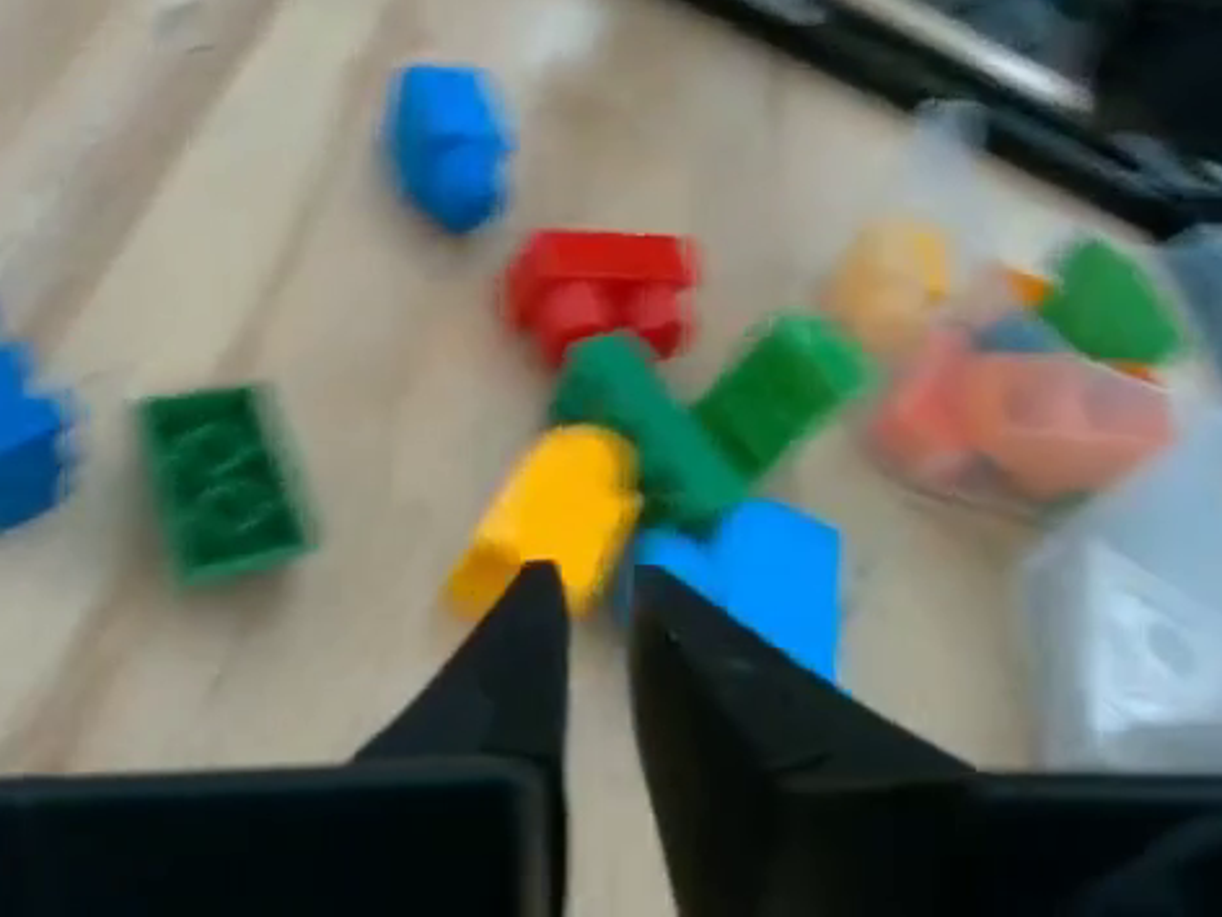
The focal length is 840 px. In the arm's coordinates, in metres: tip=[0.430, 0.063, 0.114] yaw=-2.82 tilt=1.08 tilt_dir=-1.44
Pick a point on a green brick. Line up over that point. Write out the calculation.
Green brick: pixel (236, 519)
Spot straight below the gripper: (407, 825)
Gap right in the picture ≈ -0.051 m
Gap up in the picture ≈ 0.055 m
Picture right, in the arm's axes = (cos(yaw), sin(yaw)) = (cos(-2.82), sin(-2.82)) = (-0.949, -0.316)
Picture up, in the arm's axes = (-sin(yaw), cos(yaw)) = (0.316, -0.949)
Move = gap right × picture right + gap up × picture up = -0.051 × (-0.949, -0.316) + 0.055 × (0.316, -0.949) = (0.066, -0.036) m
Target = tip + move = (0.430, 0.063) + (0.066, -0.036) = (0.496, 0.027) m
Length of the move = √(0.066² + (-0.036)²) = 0.075 m
Lined up before moving (within 0.02 m)? 0.075 ≥ 0.02, so no
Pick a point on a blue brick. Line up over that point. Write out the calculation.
Blue brick: pixel (444, 130)
Spot straight below the gripper: (407, 825)
Gap right in the picture ≈ -0.019 m (as if seen from straight overhead; perspective puts the point's pixel right of the landing spot)
Gap up in the picture ≈ 0.205 m
Picture right, in the arm's axes = (cos(yaw), sin(yaw)) = (cos(-2.82), sin(-2.82)) = (-0.949, -0.316)
Picture up, in the arm's axes = (-sin(yaw), cos(yaw)) = (0.316, -0.949)
Move = gap right × picture right + gap up × picture up = -0.019 × (-0.949, -0.316) + 0.205 × (0.316, -0.949) = (0.083, -0.189) m
Target = tip + move = (0.430, 0.063) + (0.083, -0.189) = (0.513, -0.126) m
Length of the move = √(0.083² + (-0.189)²) = 0.206 m
Lined up before moving (within 0.02 m)? 0.206 ≥ 0.02, so no
